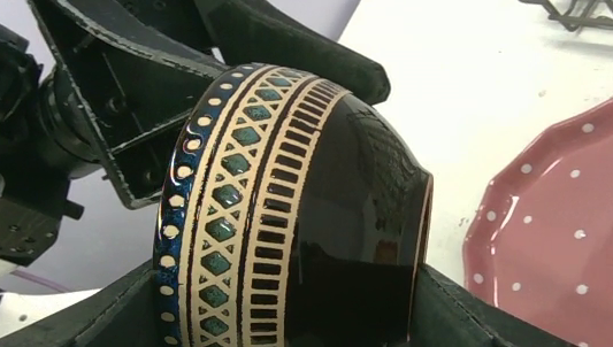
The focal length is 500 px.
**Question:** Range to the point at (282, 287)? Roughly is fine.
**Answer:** 0.11 m

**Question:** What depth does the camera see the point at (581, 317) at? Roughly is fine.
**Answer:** 0.29 m

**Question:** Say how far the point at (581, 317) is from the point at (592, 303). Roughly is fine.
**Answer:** 0.01 m

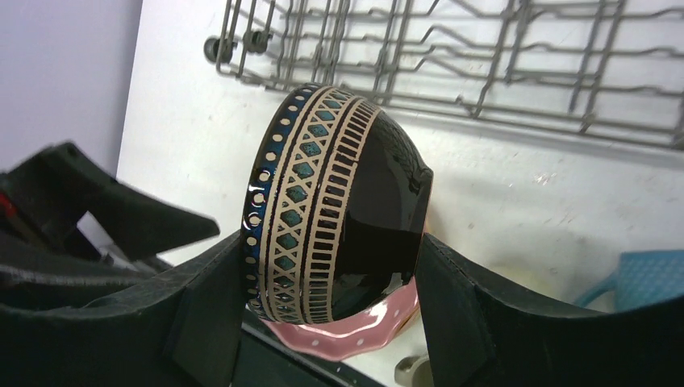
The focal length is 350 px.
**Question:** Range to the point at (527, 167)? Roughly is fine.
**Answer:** 0.32 m

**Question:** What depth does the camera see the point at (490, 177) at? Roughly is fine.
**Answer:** 0.33 m

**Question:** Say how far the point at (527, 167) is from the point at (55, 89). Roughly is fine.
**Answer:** 0.69 m

